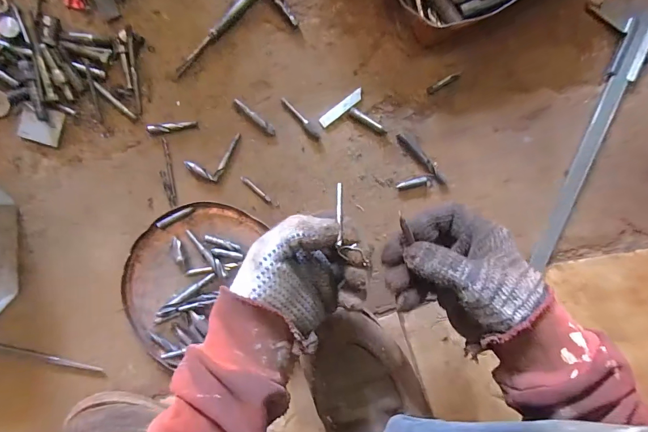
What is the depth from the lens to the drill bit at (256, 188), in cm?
43.5
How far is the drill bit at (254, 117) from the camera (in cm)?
42.9
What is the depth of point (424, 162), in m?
0.426
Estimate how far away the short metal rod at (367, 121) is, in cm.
43.1
